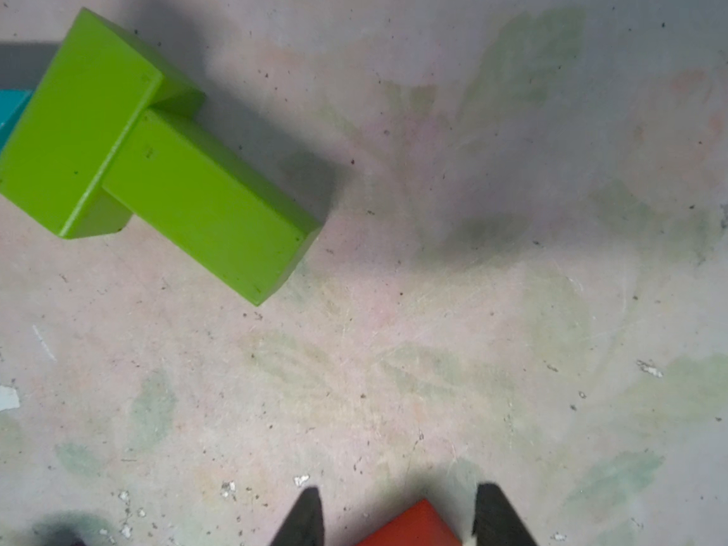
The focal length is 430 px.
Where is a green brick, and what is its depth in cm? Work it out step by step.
Location: (108, 152)
Edge pixels: (31, 97), (299, 258)
Apparent size = √((299 − 31)² + (258 − 97)²) = 313 px
Physical size ≈ 9.4 cm
Depth = focal length × physical size ÷ apparent size = 430 × 9.4 ÷ 313 = 12.9 cm
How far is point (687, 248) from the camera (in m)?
0.17
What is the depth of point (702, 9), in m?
0.15
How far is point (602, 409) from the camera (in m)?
0.18
